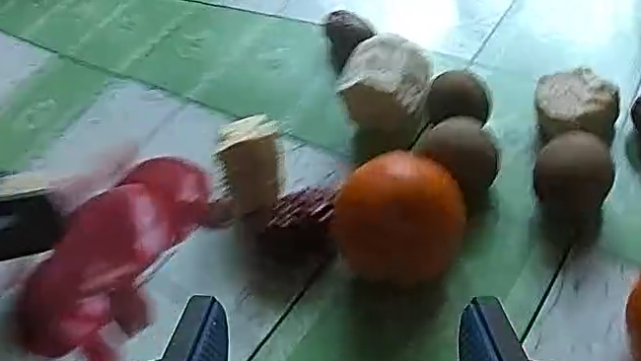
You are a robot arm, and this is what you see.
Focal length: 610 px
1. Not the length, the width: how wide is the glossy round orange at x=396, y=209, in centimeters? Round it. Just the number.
3
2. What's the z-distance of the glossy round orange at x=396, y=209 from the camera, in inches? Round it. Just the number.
6
